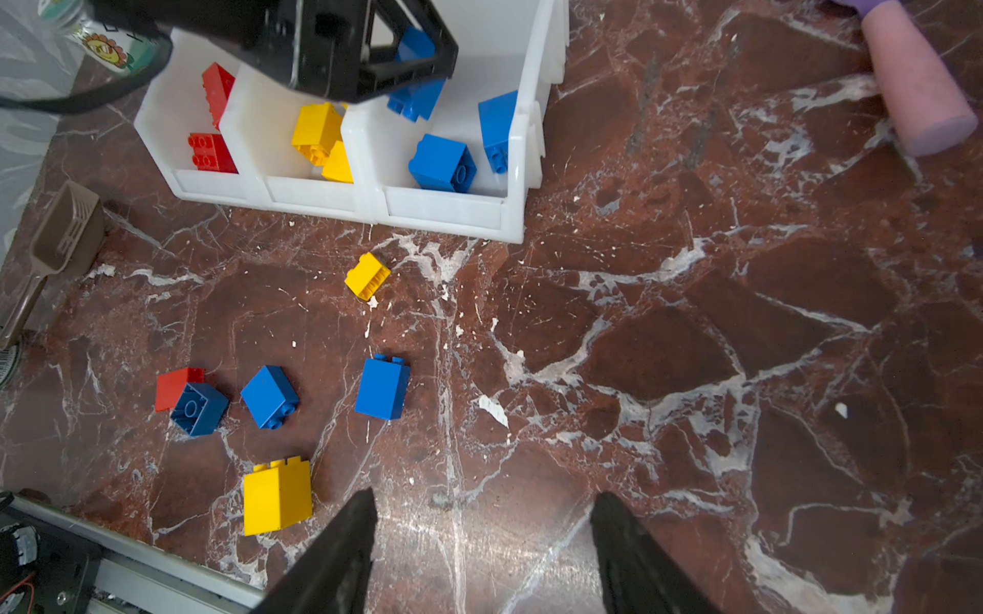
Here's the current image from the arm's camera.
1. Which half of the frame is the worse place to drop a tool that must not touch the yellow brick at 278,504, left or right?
left
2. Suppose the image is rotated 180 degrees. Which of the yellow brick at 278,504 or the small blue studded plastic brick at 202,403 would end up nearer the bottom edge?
the small blue studded plastic brick
